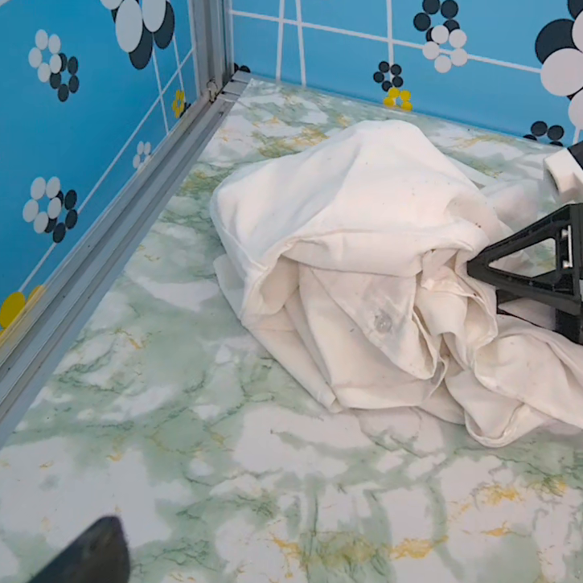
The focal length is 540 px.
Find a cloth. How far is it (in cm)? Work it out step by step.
Pixel: (351, 225)
Opposite edges: (288, 155), (502, 445)
Span in the image = √((502 - 288)² + (445 - 155)²) = 360 px
Real span ≈ 24.8 cm
Distance from the camera = focal length × real span / span in the image = 540 × 24.8 / 360 = 37.2 cm
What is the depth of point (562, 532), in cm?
34.9
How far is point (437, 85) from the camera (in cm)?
67.2
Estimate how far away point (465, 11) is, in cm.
61.4
